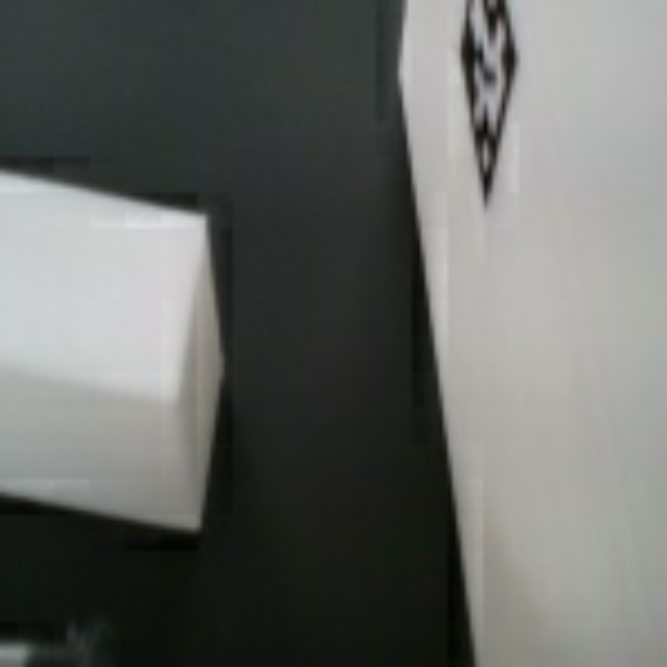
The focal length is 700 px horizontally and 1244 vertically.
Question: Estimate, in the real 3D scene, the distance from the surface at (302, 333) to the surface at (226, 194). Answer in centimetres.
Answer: Approx. 2.7 centimeters.

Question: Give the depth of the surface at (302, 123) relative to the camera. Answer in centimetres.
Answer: Approx. 17.0 centimeters.

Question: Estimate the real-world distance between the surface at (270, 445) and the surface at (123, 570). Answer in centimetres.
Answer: Approx. 3.1 centimeters.

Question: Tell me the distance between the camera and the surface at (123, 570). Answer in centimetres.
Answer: Approx. 13.8 centimeters.

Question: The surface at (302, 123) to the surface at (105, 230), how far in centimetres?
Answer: Approx. 6.1 centimeters.

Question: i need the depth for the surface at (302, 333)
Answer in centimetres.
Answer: Approx. 15.4 centimeters.

